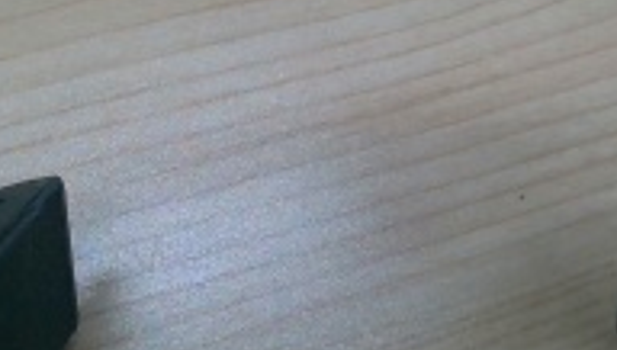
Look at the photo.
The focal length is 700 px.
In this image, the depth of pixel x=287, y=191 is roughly 0.116 metres.
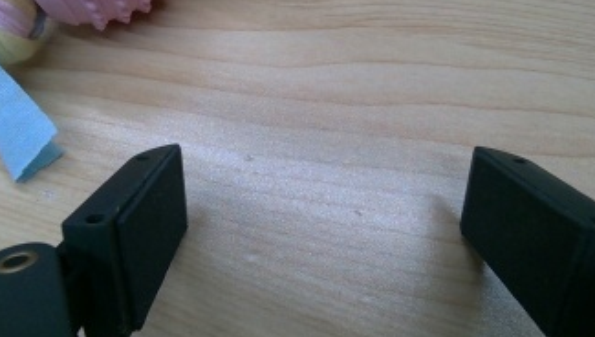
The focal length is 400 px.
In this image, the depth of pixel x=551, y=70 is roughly 0.127 metres.
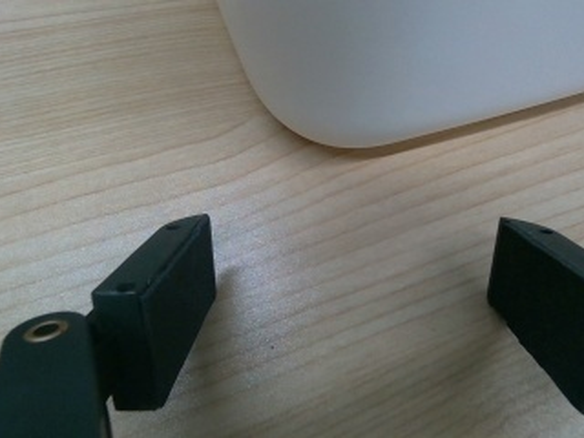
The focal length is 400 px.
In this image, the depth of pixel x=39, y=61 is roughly 0.157 metres.
